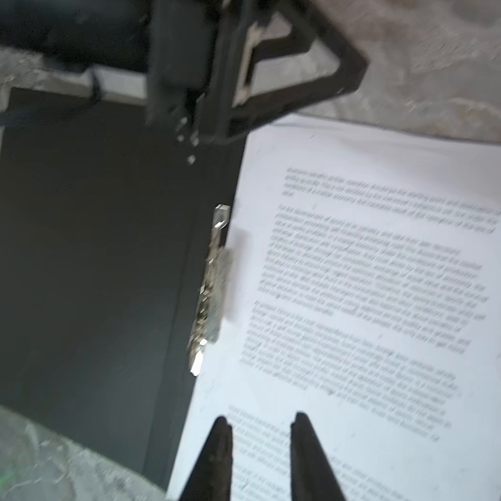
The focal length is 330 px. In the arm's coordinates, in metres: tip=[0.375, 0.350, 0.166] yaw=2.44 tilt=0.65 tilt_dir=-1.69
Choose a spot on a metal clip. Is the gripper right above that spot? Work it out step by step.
Metal clip: pixel (205, 331)
Where the gripper would land: (334, 337)
Offset right in the image ~ -0.107 m
Offset up in the image ~ -0.002 m
Image right, in the arm's axes = (cos(yaw), sin(yaw)) = (cos(2.44), sin(2.44)) = (-0.764, 0.645)
Image up, in the arm's axes = (-sin(yaw), cos(yaw)) = (-0.645, -0.764)
Move = offset right * image right + offset up * image up = -0.107 * (-0.764, 0.645) + (-0.002) * (-0.645, -0.764) = (0.083, -0.067) m
New position = tip + move = (0.375, 0.350) + (0.083, -0.067) = (0.458, 0.283) m
Distance to move = sqrt(0.083**2 + (-0.067)**2) = 0.107 m
Lined up (within 0.02 m)? 0.107 >= 0.02, so no
